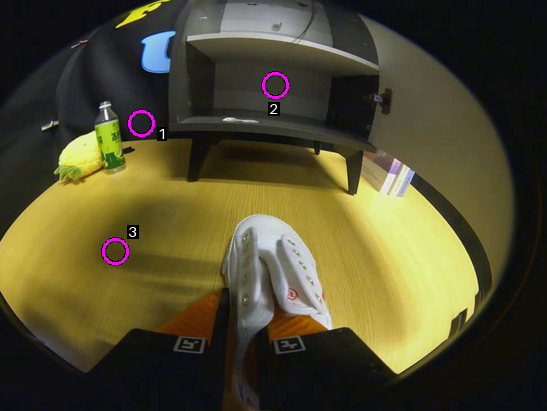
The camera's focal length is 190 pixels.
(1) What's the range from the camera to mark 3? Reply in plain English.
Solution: The z-distance from the camera to mark 3 is 6.1 in.
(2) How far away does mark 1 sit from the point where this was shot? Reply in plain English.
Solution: Mark 1 lies at roughly 18.9 in from the camera.
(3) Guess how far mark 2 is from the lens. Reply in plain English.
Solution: Seen from the camera, mark 2 lies at a depth of 16.8 in.
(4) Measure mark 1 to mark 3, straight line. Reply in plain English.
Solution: The actual distance between mark 1 and mark 3 is close to 23.2 in.
